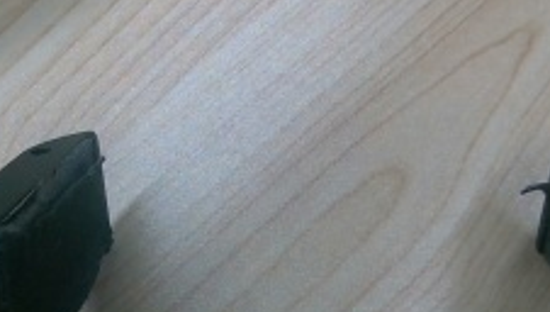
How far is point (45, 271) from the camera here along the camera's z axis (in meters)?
0.072

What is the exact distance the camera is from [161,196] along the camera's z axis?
10.5cm

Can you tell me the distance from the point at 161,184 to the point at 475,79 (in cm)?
7.1

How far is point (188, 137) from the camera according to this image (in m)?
0.110

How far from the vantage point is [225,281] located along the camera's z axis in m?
0.098

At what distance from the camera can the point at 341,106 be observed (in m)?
0.113

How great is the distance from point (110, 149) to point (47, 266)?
1.60 inches

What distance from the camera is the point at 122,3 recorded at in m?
0.126

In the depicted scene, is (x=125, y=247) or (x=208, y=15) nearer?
(x=125, y=247)

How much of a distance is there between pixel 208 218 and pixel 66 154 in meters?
0.031

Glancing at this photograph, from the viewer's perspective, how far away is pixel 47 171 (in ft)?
0.254

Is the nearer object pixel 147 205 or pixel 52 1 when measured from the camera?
pixel 147 205

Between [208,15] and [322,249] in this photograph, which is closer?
[322,249]

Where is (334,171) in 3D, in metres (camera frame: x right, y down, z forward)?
(0.012, 0.003, 0.107)

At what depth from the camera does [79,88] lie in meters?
0.116

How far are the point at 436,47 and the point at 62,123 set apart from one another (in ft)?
0.274

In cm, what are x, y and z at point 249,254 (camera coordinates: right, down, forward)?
(-0.5, 1.9, 10.0)

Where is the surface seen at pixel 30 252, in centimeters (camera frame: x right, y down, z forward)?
(-3.2, 1.2, 6.8)

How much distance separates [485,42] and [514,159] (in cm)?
2.9

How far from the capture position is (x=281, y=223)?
102 millimetres
